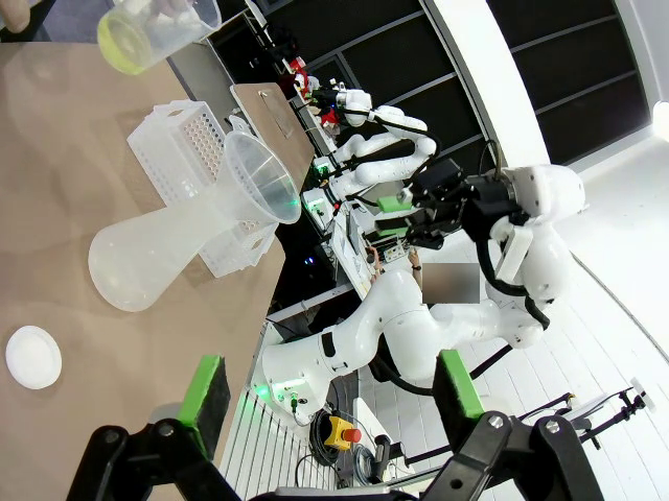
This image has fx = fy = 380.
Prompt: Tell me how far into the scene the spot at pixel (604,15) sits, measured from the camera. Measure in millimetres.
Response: about 3186 millimetres

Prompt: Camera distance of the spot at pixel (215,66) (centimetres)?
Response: about 381.0 centimetres

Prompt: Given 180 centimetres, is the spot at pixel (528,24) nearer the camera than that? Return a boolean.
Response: false

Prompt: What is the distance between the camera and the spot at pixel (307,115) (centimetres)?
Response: about 363.9 centimetres

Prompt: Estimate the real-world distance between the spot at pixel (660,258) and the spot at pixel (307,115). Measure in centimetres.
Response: about 360.7 centimetres

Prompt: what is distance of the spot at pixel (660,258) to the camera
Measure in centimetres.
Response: about 237.2 centimetres

